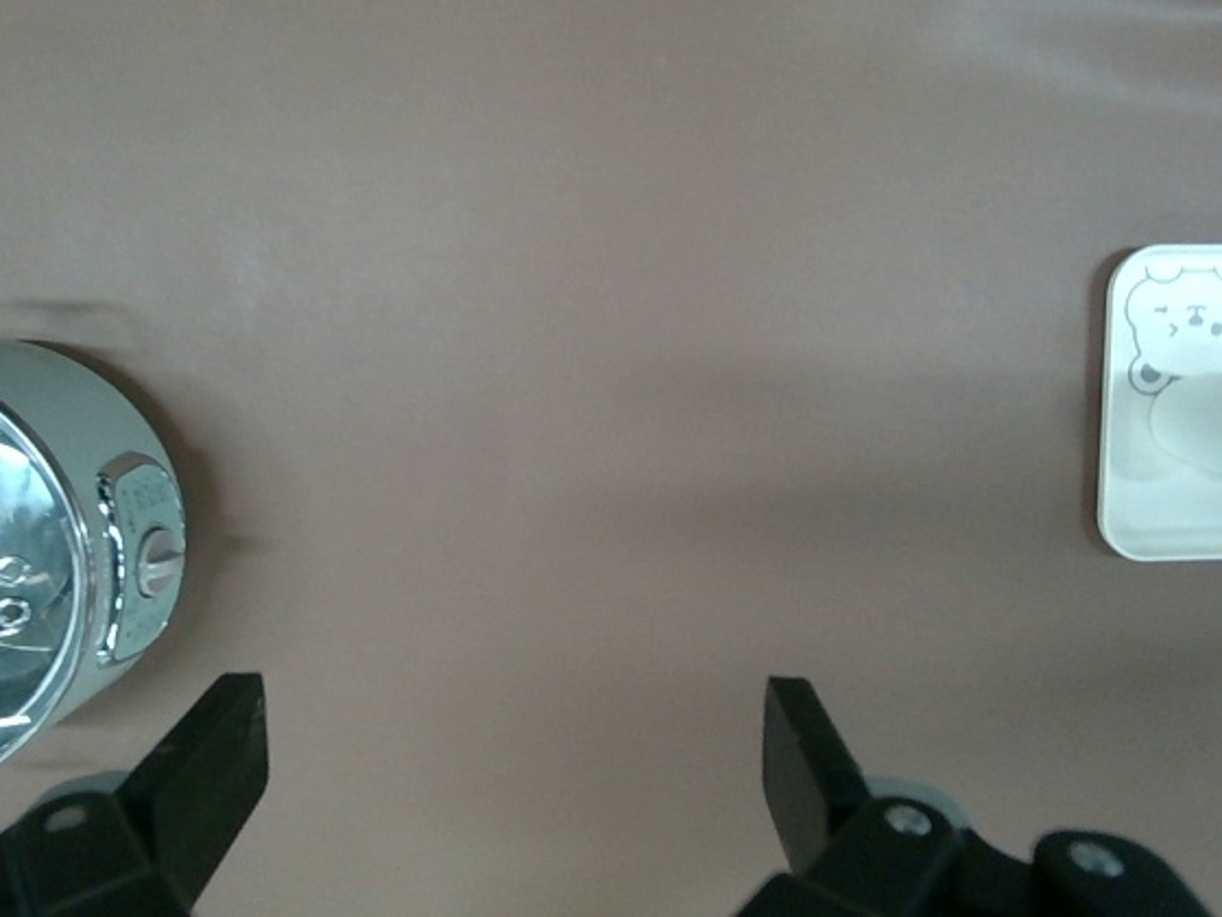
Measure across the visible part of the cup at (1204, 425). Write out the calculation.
Physical size ≈ 6.1 cm
Edges: (1204, 376), (1204, 468)
Size in pixels = 468 - 376 = 92 px
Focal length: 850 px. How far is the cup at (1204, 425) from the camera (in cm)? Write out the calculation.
Distance from the camera = focal length × physical size / size in pixels = 850 × 6.1 / 92 = 56.4 cm
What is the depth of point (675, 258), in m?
0.575
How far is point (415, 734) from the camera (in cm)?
59.4
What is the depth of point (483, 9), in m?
0.557
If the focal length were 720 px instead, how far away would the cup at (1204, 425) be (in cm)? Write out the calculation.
Distance from the camera = focal length × physical size / size in pixels = 720 × 6.1 / 92 = 47.7 cm
